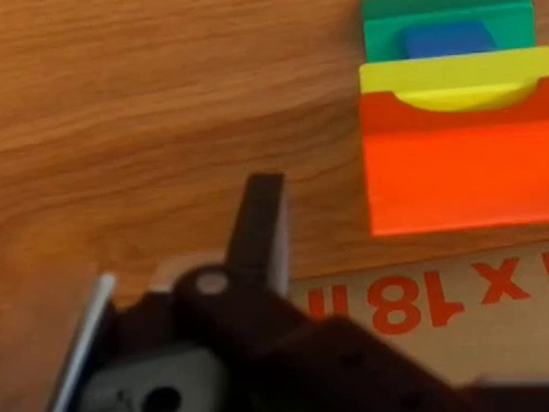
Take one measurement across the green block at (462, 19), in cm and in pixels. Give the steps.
Actual size ≈ 5.8 cm
Edges: (363, 29), (532, 12)
Size in the image = sqrt((532 - 363)^2 + (29 - 12)^2) = 170 px
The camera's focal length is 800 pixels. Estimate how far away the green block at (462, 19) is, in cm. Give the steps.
Depth = focal length * actual size / size in the image = 800 * 5.8 / 170 = 27.3 cm
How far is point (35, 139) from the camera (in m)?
0.323
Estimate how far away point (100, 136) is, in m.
0.323
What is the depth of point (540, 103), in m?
0.217
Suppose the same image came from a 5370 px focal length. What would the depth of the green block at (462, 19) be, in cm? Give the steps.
Depth = focal length * actual size / size in the image = 5370 * 5.8 / 170 = 183.2 cm
